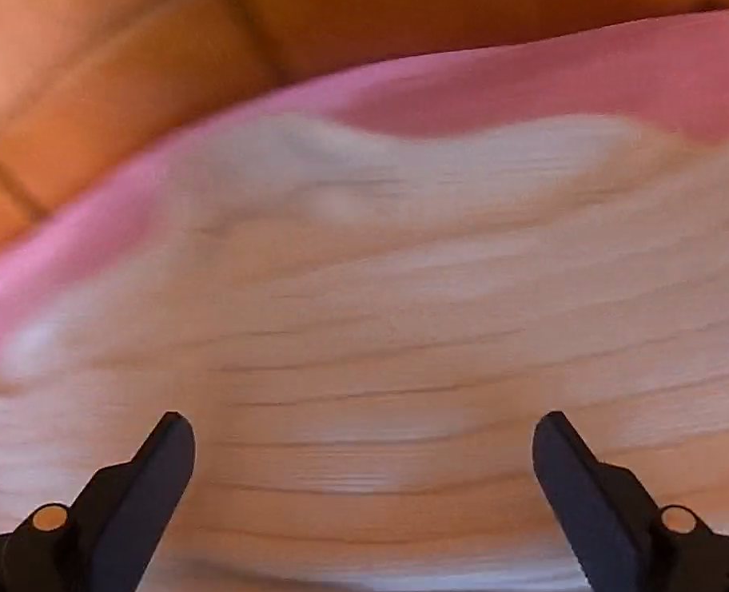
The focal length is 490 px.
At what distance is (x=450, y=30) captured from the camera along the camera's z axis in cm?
35.5

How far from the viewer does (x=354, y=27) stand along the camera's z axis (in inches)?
14.17

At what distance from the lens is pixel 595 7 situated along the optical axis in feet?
1.049

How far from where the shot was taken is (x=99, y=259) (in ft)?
1.141

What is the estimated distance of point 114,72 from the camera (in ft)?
1.277

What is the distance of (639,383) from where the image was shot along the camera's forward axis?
0.423 feet

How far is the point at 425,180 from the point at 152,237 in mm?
176

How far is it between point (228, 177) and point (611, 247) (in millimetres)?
201

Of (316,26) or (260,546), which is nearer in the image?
(260,546)

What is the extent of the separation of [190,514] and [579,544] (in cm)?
15.1

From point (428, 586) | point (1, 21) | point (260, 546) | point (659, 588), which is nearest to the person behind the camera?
point (659, 588)

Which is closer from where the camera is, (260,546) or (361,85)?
(260,546)

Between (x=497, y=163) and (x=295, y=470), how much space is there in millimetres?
150

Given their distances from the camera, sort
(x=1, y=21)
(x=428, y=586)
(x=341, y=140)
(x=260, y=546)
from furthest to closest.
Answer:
(x=1, y=21) > (x=341, y=140) > (x=260, y=546) > (x=428, y=586)

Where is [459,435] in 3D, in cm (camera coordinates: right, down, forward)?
(3.0, 4.4, 15.0)

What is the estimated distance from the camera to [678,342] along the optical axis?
12.9cm

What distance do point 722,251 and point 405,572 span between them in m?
0.145

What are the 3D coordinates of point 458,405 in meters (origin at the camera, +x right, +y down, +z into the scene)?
(0.031, 0.036, 0.156)

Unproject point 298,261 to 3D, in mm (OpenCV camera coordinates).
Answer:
(-30, -16, 226)

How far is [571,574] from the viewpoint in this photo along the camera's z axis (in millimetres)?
107

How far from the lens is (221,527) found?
0.550ft

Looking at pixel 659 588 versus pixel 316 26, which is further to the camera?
pixel 316 26

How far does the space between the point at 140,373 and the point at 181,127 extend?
11.42 inches
